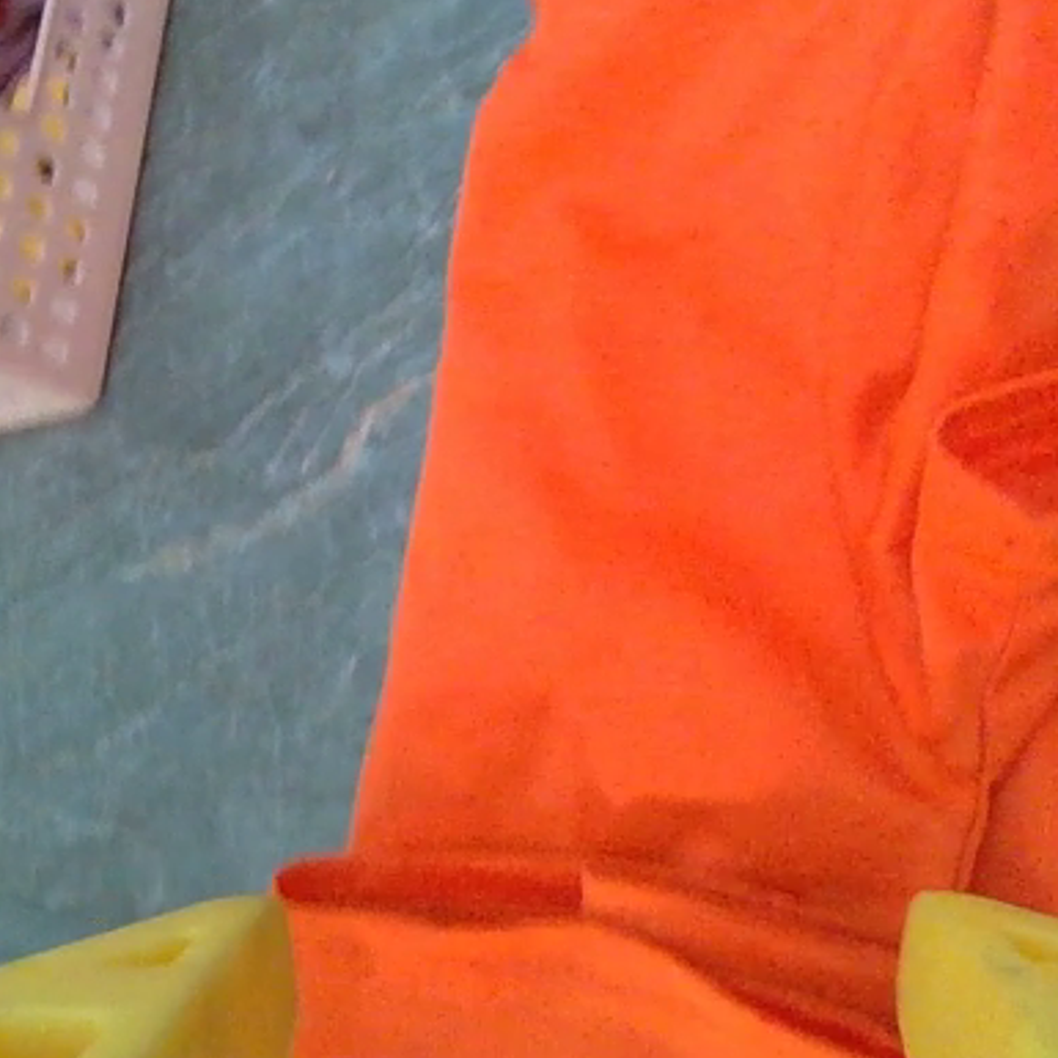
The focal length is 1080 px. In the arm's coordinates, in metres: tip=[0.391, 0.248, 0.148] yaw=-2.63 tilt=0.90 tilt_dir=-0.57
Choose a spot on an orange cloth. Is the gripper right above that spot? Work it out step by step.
Orange cloth: pixel (883, 542)
Spot straight below the gripper: (931, 914)
Error right in the image ≈ -0.003 m
Error up in the image ≈ 0.069 m
Image right, in the arm's axes = (cos(yaw), sin(yaw)) = (cos(-2.63), sin(-2.63)) = (-0.872, -0.490)
Image up, in the arm's axes = (-sin(yaw), cos(yaw)) = (0.490, -0.872)
Move = error right * image right + error up * image up = -0.003 * (-0.872, -0.490) + 0.069 * (0.490, -0.872) = (0.036, -0.059) m
Goal = tip + move = (0.391, 0.248) + (0.036, -0.059) = (0.427, 0.189) m
Length of the move = sqrt(0.036^2 + (-0.059)^2) = 0.069 m
Lined up (within 0.02 m)? 0.069 >= 0.02, so no
